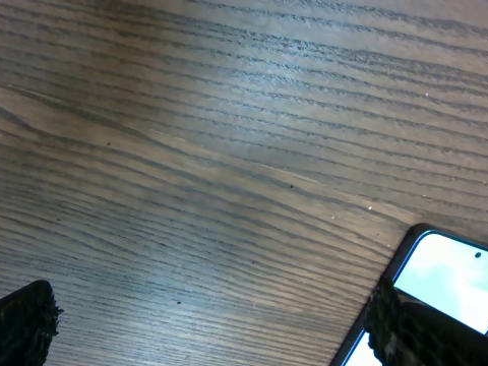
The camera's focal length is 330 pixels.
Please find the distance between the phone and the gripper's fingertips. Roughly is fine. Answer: approx 16 centimetres
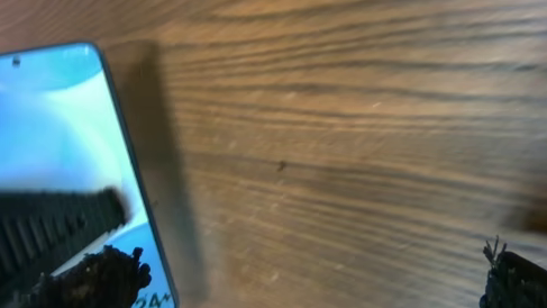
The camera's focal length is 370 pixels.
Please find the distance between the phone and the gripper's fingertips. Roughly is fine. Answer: approx 15 centimetres
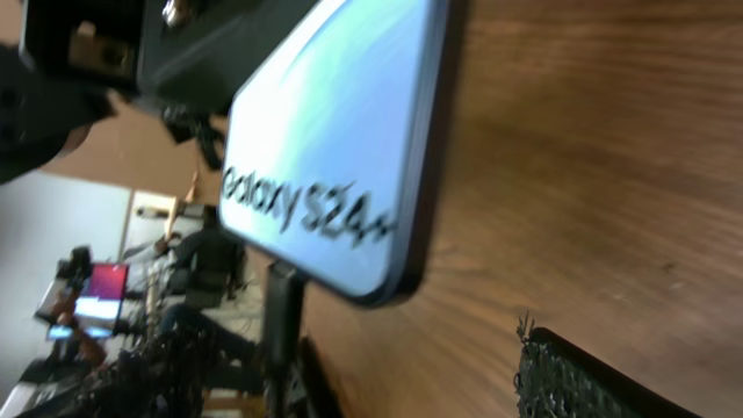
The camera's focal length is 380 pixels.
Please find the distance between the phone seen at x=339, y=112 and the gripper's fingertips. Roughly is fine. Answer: approx 6 centimetres
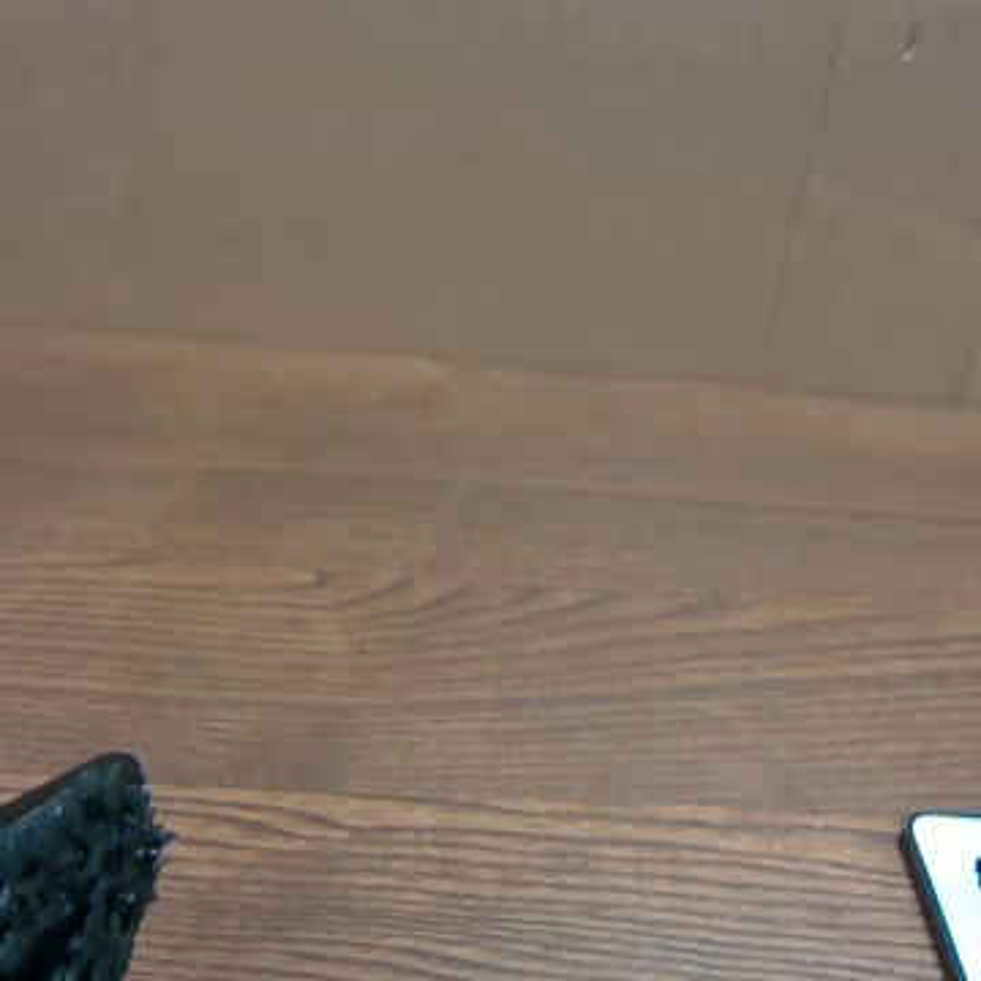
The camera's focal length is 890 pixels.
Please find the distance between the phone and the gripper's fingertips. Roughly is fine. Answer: approx 25 centimetres
